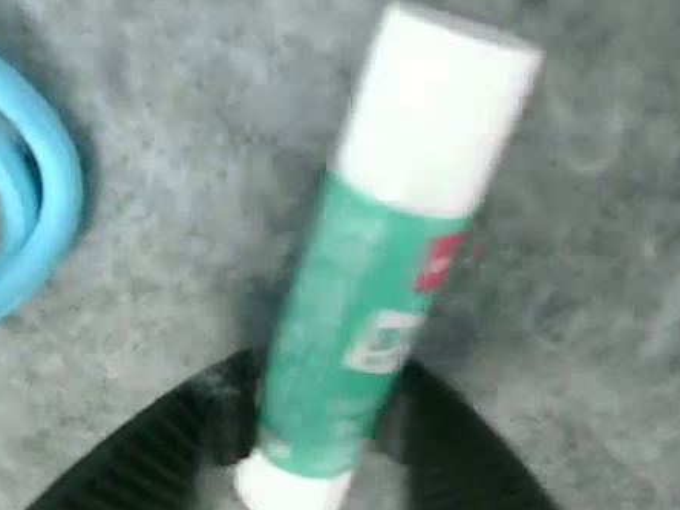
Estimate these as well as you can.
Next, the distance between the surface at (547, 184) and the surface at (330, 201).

34 millimeters

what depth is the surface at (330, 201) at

95 millimeters

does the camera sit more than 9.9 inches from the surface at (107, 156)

no

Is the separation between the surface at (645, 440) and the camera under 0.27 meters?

yes

